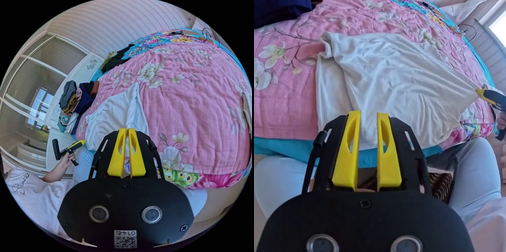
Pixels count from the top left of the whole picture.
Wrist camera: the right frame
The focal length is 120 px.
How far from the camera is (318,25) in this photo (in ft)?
0.77

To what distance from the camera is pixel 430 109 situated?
314 millimetres

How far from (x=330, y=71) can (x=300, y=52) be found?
9.5cm

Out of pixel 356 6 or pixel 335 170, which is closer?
pixel 335 170

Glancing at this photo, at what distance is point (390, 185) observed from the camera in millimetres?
66

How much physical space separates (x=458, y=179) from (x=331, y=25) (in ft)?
2.27

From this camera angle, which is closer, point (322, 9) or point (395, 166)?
point (395, 166)

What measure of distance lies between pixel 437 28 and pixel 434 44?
0.35 m

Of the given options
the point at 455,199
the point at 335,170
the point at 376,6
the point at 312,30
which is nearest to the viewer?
the point at 335,170

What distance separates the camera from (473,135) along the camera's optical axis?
18.12 inches

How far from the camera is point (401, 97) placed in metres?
0.28

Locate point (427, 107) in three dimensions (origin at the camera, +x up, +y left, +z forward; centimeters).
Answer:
(4.9, -13.3, 30.9)

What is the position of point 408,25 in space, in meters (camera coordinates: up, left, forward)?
(0.500, -0.156, 0.450)

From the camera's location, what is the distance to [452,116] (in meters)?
0.33

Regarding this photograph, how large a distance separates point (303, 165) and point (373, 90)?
0.732ft

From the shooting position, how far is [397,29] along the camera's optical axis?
39.3cm

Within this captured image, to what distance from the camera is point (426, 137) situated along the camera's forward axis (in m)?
0.30

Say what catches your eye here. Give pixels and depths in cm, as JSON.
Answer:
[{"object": "pink floral bed", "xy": [272, 74], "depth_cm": 16.5}]
